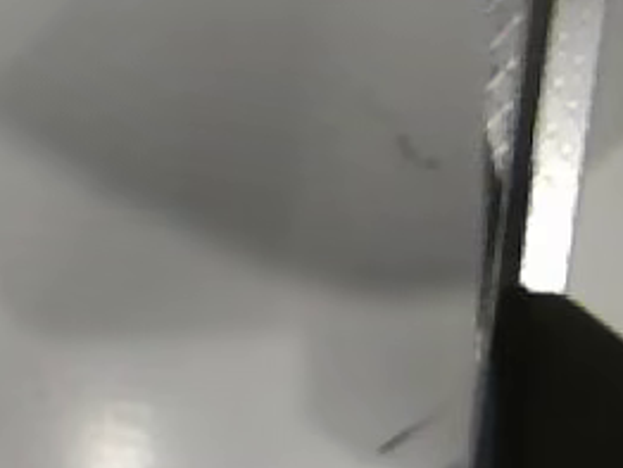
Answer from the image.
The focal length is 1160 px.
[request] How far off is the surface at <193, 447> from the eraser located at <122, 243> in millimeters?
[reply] Approx. 21 mm.
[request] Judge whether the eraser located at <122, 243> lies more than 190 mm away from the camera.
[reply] No.
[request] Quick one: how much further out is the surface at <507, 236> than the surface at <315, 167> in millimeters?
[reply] Approx. 39 mm.
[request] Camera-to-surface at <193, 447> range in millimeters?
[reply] Approx. 108 mm.
